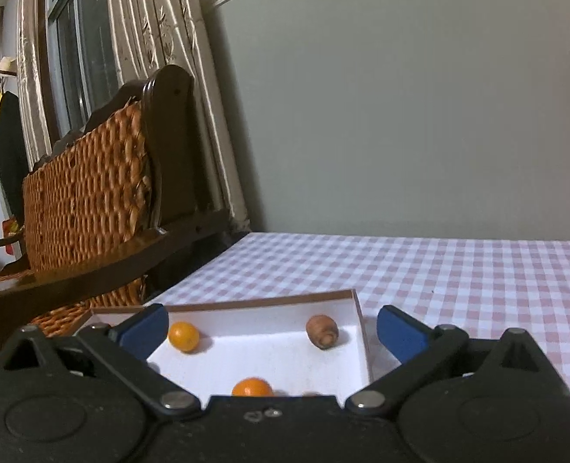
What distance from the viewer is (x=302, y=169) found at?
0.629m

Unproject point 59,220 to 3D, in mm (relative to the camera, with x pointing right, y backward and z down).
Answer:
(-821, -974, -41)

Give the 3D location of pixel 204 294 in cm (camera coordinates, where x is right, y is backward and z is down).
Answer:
(-11.7, -45.8, 9.3)

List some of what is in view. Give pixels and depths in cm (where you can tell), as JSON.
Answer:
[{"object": "brown fruit", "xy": [322, 329], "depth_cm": 28.7}, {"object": "box", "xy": [357, 327]}]

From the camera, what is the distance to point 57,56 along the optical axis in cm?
141.0

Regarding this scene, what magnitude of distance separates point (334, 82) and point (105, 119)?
63.5cm

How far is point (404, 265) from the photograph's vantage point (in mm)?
426

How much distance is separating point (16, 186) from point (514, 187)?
7.753 ft

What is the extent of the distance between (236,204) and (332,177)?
225mm

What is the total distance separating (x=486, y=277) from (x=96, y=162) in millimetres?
870

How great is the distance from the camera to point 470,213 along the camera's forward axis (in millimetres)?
468

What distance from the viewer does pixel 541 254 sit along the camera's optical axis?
34.9 centimetres

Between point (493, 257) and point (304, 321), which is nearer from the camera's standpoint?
point (304, 321)

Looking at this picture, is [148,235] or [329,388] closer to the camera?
[329,388]

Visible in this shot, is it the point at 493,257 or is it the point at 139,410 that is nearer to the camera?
the point at 139,410

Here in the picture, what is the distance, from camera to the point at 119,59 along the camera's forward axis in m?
0.703

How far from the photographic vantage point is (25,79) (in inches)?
50.66

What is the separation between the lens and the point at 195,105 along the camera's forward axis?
0.649 metres
